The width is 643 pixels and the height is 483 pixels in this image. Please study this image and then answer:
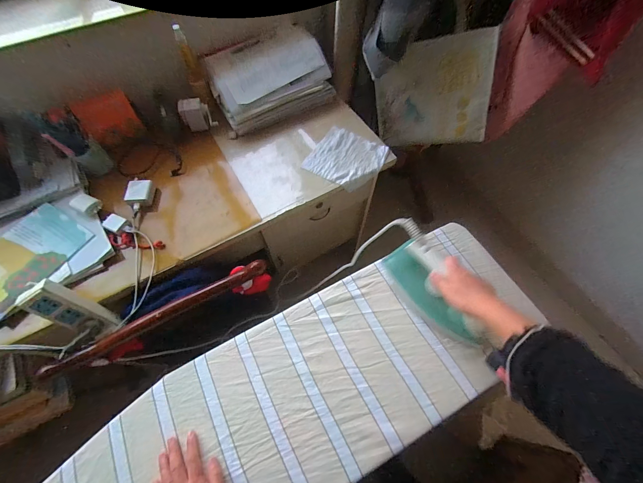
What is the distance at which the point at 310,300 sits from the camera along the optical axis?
58.4cm

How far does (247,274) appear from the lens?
0.581 m

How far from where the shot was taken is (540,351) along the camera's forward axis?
0.316 meters

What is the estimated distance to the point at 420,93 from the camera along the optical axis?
849mm

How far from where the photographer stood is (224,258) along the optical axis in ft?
2.348

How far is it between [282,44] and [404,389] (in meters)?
0.869

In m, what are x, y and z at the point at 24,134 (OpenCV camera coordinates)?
(-0.630, -0.227, 0.596)

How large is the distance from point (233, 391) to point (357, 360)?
0.237 meters

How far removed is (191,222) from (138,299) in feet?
0.649

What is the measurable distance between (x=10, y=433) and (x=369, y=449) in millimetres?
923

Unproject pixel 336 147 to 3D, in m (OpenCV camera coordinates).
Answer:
(0.040, -0.248, 0.742)

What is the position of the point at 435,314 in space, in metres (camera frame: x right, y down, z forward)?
(0.221, 0.142, 0.543)

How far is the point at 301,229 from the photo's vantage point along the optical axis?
100.8cm

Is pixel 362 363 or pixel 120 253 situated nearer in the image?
pixel 362 363

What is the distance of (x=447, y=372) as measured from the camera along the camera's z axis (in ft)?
1.700

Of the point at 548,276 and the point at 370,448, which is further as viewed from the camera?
the point at 548,276

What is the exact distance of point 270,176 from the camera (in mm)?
714

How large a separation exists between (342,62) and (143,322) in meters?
0.836

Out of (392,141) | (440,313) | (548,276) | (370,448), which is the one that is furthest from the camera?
(548,276)

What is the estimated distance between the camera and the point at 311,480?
459 millimetres

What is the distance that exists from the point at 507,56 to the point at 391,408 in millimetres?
923

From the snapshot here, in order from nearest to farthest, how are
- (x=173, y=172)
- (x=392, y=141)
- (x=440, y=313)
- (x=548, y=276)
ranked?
(x=440, y=313)
(x=173, y=172)
(x=392, y=141)
(x=548, y=276)

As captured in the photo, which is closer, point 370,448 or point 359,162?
point 370,448
